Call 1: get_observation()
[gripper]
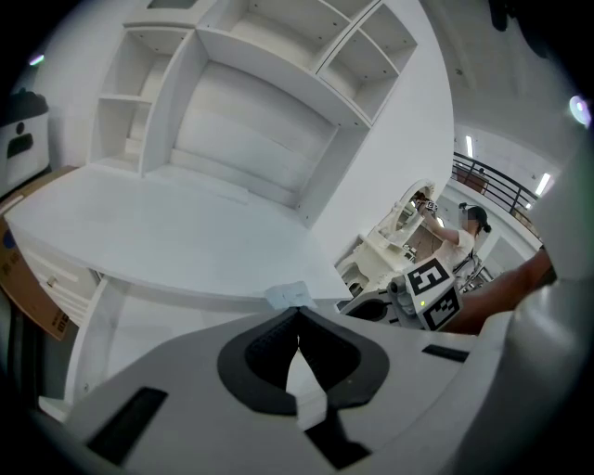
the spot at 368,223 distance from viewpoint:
45.2 in
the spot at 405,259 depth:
55.4 in
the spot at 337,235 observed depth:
43.1 in
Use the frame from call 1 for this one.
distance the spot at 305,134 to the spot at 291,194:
12.7 in
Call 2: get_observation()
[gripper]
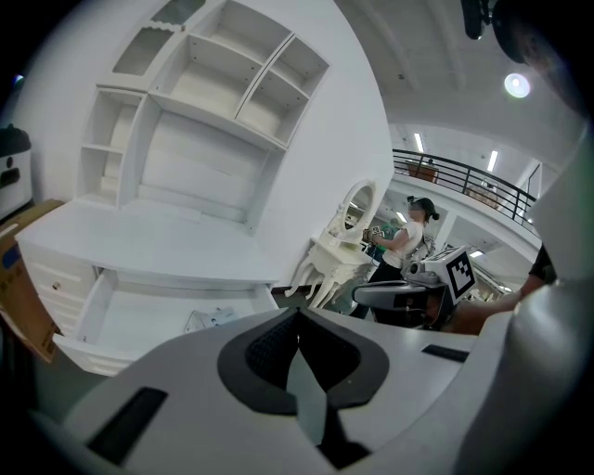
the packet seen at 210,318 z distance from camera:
14.5 in
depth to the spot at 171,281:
14.6 in
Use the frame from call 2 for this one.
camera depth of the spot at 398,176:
130.6 in
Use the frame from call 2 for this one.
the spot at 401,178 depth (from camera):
128.0 in
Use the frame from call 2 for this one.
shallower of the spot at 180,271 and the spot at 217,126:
The spot at 180,271
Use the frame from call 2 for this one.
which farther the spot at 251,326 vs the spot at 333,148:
The spot at 333,148
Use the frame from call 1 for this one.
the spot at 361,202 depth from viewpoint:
37.9 in
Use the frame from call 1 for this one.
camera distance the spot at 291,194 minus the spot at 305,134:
6.3 in
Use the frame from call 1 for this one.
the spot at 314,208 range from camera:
25.8 in
